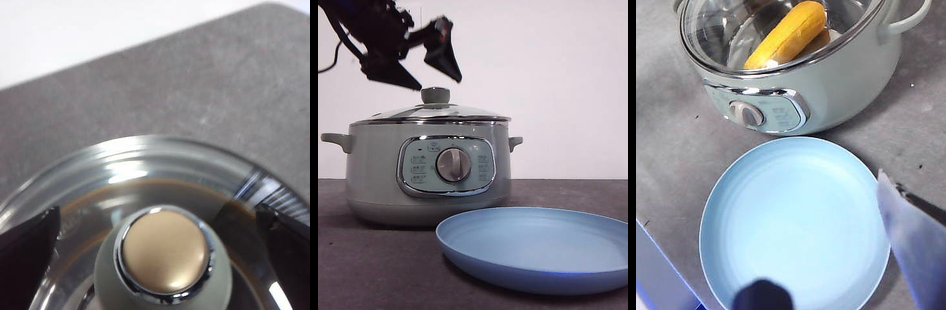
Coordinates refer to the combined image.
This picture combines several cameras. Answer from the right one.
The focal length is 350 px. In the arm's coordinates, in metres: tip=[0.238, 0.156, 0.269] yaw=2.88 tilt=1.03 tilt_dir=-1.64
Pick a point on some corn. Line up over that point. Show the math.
Corn: pixel (786, 36)
Where the gripper would land: (834, 304)
Offset right in the image ≈ -0.014 m
Offset up in the image ≈ 0.270 m
Image right, in the arm's axes = (cos(yaw), sin(yaw)) = (cos(2.88), sin(2.88)) = (-0.966, 0.259)
Image up, in the arm's axes = (-sin(yaw), cos(yaw)) = (-0.259, -0.966)
Move = offset right · image right + offset up · image up = -0.014 · (-0.966, 0.259) + 0.270 · (-0.259, -0.966) = (-0.056, -0.264) m
Goal = tip + move = (0.238, 0.156) + (-0.056, -0.264) = (0.182, -0.108) m
Length of the move = √((-0.056)² + (-0.264)²) = 0.270 m
Lined up before moving (within 0.02 m)? 0.270 ≥ 0.02, so no
